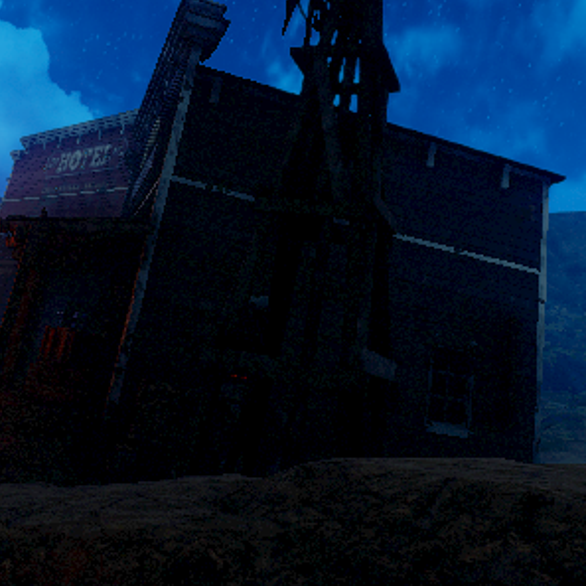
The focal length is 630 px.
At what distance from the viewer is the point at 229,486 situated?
7.80 ft

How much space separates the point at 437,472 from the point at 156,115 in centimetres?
1526

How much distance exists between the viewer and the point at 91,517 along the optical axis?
178 centimetres

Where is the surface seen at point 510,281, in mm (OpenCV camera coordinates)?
(4336, -340, 13128)

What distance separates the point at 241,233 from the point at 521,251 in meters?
5.98

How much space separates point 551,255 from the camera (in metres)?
71.7

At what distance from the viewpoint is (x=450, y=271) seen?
1267 cm

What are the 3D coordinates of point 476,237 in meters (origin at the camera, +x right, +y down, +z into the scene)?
(3.67, -1.19, 12.94)

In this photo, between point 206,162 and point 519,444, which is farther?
point 519,444

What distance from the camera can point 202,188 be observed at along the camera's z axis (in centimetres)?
1100

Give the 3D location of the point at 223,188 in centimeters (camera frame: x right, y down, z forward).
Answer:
(-124, -190, 1112)

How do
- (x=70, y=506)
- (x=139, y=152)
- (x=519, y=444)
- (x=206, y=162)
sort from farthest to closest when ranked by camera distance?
(x=139, y=152) > (x=519, y=444) > (x=206, y=162) > (x=70, y=506)

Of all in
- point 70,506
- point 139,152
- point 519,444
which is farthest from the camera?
point 139,152

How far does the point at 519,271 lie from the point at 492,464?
38.5ft

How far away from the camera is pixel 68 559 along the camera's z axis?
1584mm

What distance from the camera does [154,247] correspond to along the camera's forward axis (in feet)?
35.0

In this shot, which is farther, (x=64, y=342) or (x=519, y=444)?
(x=519, y=444)

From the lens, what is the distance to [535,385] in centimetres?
1312

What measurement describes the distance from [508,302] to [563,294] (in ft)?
186

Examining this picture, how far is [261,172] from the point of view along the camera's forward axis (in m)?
11.4

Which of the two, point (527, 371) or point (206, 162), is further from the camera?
point (527, 371)

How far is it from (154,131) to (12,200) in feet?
78.3

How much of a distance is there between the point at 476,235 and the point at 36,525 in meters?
12.1
